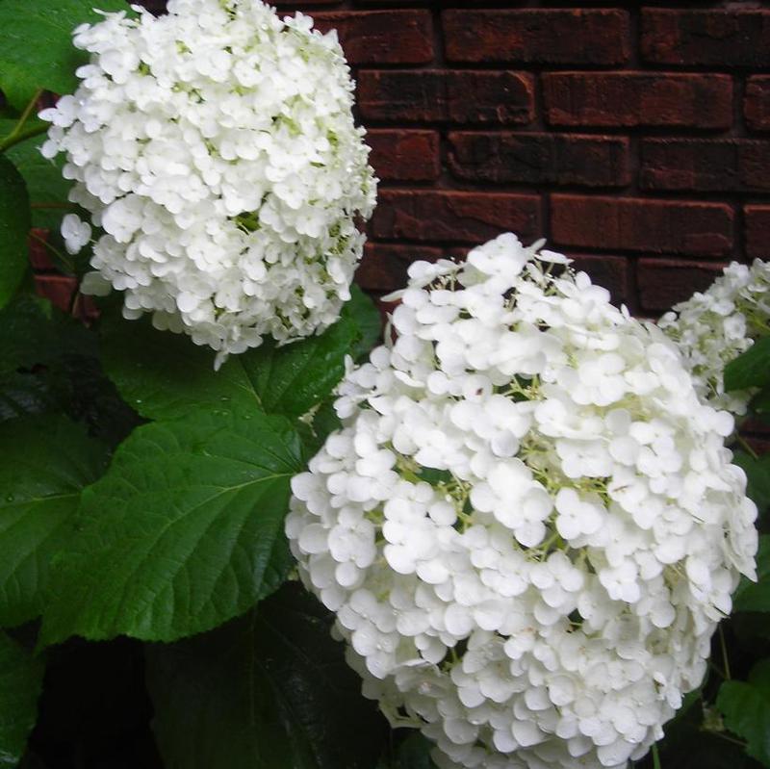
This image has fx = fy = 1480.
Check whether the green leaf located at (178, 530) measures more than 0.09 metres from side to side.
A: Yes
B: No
A
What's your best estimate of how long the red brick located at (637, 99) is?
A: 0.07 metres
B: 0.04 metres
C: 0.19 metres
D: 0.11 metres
C
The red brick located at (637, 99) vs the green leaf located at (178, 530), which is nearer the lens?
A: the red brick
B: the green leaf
B
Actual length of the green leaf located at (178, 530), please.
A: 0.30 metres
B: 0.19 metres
B
